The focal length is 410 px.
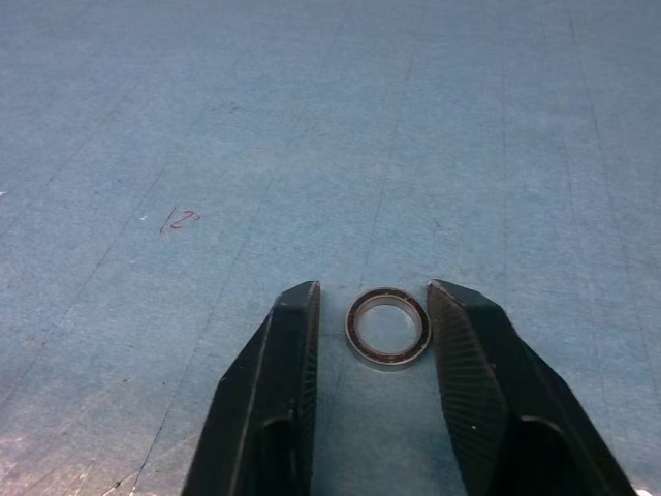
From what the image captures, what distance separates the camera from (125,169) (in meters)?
0.146

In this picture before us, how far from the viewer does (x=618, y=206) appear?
0.128 m

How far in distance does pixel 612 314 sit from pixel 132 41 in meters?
0.231

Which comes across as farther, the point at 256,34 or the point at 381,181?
the point at 256,34

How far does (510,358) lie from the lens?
67 millimetres

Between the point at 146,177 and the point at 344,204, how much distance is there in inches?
2.77

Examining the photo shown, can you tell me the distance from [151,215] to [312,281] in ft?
0.199

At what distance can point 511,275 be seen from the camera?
11.5cm

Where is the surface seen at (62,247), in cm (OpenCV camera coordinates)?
(-8.3, 0.0, 12.8)

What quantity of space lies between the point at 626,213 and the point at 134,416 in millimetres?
150

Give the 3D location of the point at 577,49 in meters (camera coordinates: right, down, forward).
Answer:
(0.118, -0.093, 0.188)

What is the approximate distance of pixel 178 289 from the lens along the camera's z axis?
0.112m

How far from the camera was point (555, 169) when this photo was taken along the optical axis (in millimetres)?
139

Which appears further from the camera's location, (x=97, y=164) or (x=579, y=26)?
(x=579, y=26)

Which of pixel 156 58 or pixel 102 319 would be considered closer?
pixel 102 319

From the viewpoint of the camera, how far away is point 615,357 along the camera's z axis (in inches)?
3.87

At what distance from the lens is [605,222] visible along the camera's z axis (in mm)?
124
